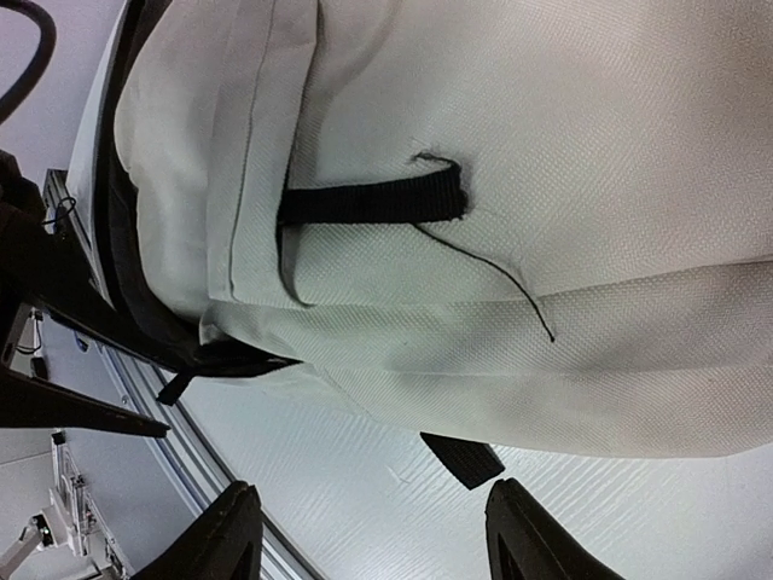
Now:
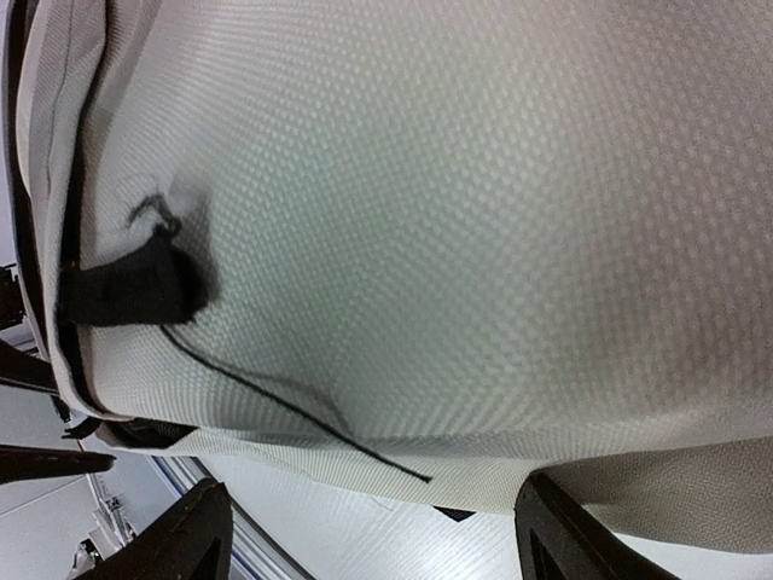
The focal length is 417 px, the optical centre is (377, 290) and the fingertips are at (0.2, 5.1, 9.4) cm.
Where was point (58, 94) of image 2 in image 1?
[260, 65]
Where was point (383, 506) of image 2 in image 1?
[399, 478]
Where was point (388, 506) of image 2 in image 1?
[405, 478]
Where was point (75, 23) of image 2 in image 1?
[278, 18]
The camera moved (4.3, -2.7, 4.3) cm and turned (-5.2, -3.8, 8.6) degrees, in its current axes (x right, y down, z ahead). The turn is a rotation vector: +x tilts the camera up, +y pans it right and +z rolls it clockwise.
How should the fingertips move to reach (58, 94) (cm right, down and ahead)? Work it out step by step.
Same point in image 1: (260, 65)
Lens distortion: too large to triangulate
Estimated depth ≈ 7.8 cm
Right of the camera ≈ -8.4 cm
Down from the camera ≈ -5.1 cm
Offset = (right, down, depth) - fingertips = (-8.4, -5.1, 7.8) - (0.2, 5.1, 9.4) = (-8.6, -10.2, -1.6) cm
Would closing now pinch that exact spot? no
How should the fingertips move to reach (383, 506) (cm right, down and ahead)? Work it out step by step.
Same point in image 1: (399, 478)
Lens distortion: too large to triangulate
Estimated depth ≈ 21.5 cm
Right of the camera ≈ 0.3 cm
Down from the camera ≈ 12.2 cm
Offset = (right, down, depth) - fingertips = (0.3, 12.2, 21.5) - (0.2, 5.1, 9.4) = (0.1, 7.1, 12.1) cm
Would closing now pinch that exact spot? no
